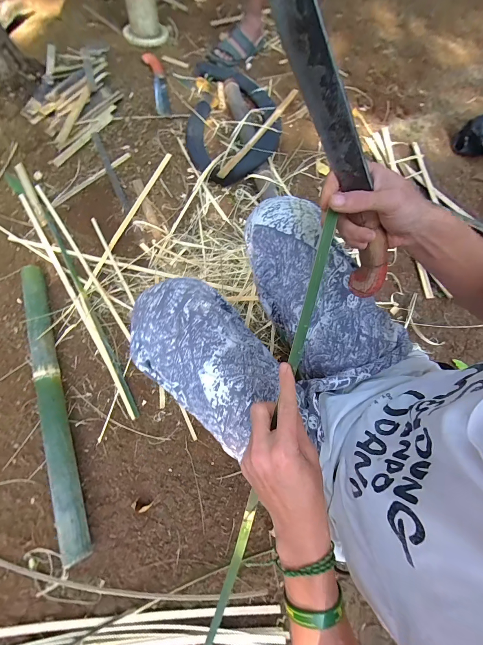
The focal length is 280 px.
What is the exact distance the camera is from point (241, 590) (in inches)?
23.48

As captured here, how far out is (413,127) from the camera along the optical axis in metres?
1.132

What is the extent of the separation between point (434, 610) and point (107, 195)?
3.723ft

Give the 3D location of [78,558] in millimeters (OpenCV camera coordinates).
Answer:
(-339, 492, 578)

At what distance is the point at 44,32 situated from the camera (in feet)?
4.140

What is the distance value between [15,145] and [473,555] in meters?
1.396

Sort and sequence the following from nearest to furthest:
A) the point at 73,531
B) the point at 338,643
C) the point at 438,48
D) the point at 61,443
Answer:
1. the point at 338,643
2. the point at 73,531
3. the point at 61,443
4. the point at 438,48

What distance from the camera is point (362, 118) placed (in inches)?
44.95

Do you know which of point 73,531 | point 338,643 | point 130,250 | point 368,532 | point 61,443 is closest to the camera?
point 338,643

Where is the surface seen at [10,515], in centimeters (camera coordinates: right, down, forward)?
(-53.5, 44.7, 64.5)

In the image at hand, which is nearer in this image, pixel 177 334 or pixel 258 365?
pixel 177 334

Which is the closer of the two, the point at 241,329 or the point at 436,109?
the point at 241,329

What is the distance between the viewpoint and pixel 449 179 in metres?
1.030

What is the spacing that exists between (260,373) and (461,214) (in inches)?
40.55

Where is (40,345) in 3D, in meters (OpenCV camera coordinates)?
(-0.522, 0.059, 0.724)

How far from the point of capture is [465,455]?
0.655 ft

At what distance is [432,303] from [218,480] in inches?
31.78

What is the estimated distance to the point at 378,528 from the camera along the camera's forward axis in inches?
10.56

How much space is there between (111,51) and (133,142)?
59.3cm

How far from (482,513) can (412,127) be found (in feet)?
4.728

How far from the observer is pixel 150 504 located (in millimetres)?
659

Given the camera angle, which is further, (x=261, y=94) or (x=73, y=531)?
(x=261, y=94)

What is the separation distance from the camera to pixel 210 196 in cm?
97.1
